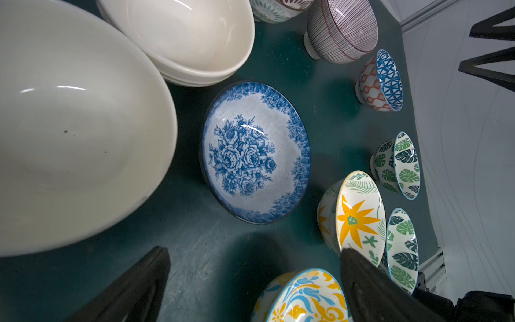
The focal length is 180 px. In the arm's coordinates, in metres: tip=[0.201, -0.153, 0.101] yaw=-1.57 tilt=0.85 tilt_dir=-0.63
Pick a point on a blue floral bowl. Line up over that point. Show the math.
Blue floral bowl: pixel (254, 144)
Going straight down, the gripper lands at: (200, 230)
Gap right in the image ≈ 0.052 m
Gap up in the image ≈ 0.082 m
Image right, in the arm's axes = (cos(yaw), sin(yaw)) = (cos(-1.57), sin(-1.57)) = (0.001, -1.000)
Image up, in the arm's axes = (-sin(yaw), cos(yaw)) = (1.000, 0.001)
Move = gap right * image right + gap up * image up = 0.052 * (0.001, -1.000) + 0.082 * (1.000, 0.001) = (0.082, -0.052) m
Goal = tip + move = (0.201, -0.153) + (0.082, -0.052) = (0.283, -0.205) m
Distance to move = sqrt(0.082^2 + (-0.052)^2) = 0.097 m
Lined up already (within 0.02 m)? 0.097 >= 0.02, so no
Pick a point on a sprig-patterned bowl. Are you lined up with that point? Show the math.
Sprig-patterned bowl: pixel (394, 160)
Going straight down, the gripper lands at: (200, 230)
Gap right in the image ≈ 0.319 m
Gap up in the image ≈ 0.085 m
Image right, in the arm's axes = (cos(yaw), sin(yaw)) = (cos(-1.57), sin(-1.57)) = (0.001, -1.000)
Image up, in the arm's axes = (-sin(yaw), cos(yaw)) = (1.000, 0.001)
Move = gap right * image right + gap up * image up = 0.319 * (0.001, -1.000) + 0.085 * (1.000, 0.001) = (0.085, -0.319) m
Goal = tip + move = (0.201, -0.153) + (0.085, -0.319) = (0.286, -0.472) m
Distance to move = sqrt(0.085^2 + (-0.319)^2) = 0.330 m
Lined up (within 0.02 m)? 0.330 >= 0.02, so no
